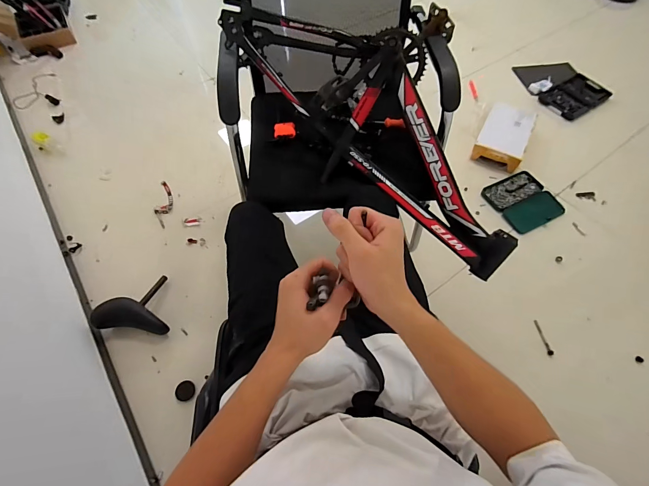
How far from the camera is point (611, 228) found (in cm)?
124.8

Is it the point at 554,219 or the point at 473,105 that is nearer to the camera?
the point at 554,219

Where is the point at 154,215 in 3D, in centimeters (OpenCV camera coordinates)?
(-66.0, -10.8, 129.4)

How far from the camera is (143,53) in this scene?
1.849 m

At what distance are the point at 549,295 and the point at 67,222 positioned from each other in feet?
5.834

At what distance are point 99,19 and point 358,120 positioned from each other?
2158mm

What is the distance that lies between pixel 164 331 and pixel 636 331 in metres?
1.491

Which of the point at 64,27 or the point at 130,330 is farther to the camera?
the point at 64,27

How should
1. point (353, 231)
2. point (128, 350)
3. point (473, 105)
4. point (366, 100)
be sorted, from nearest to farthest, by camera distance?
point (353, 231) → point (366, 100) → point (128, 350) → point (473, 105)

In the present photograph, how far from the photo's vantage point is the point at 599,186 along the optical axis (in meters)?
1.339

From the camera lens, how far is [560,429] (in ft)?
3.232

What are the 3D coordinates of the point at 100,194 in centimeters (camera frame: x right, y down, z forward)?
(-89.7, -19.4, 133.1)

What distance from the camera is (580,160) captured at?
1.399m

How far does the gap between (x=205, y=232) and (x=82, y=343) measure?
508mm

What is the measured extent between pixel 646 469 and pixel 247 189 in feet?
4.199

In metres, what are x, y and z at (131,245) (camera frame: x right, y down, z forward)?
(-0.715, 0.009, 1.233)

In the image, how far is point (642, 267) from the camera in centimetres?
116.6

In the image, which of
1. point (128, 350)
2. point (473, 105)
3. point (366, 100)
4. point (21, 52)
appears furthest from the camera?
point (21, 52)

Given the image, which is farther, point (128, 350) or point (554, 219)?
point (554, 219)

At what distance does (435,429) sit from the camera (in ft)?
1.333

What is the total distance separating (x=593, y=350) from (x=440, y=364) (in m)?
1.033

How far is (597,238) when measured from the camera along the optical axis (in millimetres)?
1219

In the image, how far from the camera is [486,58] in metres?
1.894
